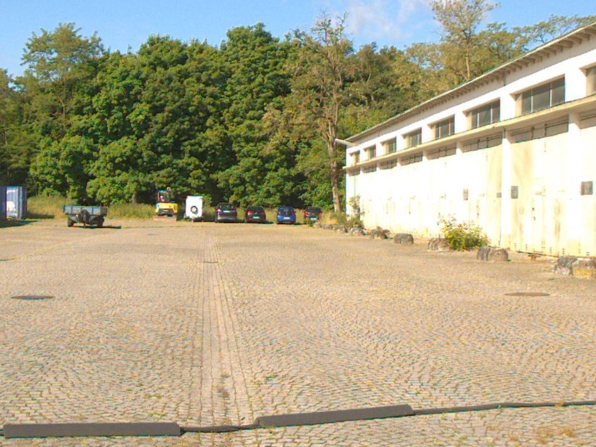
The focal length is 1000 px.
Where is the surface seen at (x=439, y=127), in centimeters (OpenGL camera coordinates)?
(596, 386, -4304)

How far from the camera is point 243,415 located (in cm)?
769

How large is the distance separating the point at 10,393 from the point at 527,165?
83.4ft

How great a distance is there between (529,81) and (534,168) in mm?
2473

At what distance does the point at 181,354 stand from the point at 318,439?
391 cm

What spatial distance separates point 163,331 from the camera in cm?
1211

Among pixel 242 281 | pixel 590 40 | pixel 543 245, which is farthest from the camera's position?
pixel 543 245

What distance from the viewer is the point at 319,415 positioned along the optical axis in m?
7.37

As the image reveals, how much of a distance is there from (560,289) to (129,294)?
7.28 m

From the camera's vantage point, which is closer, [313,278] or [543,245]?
[313,278]

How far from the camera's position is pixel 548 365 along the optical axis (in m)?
9.64

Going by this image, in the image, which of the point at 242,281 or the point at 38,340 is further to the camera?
the point at 242,281

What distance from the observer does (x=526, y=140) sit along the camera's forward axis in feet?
104

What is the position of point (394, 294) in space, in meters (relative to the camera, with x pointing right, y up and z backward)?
(1.61, -1.13, -16.95)

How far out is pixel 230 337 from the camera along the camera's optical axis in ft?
39.5

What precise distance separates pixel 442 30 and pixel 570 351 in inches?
2625

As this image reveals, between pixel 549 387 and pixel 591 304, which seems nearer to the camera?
pixel 549 387

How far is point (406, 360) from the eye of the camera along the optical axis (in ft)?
32.9

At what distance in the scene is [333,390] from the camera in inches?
337

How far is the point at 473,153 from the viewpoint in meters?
37.6

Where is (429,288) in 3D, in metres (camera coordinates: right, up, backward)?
(2.30, -1.09, -17.85)

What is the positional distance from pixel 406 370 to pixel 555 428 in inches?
99.1

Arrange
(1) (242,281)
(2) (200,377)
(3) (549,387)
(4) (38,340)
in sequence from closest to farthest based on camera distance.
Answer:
1. (3) (549,387)
2. (2) (200,377)
3. (4) (38,340)
4. (1) (242,281)
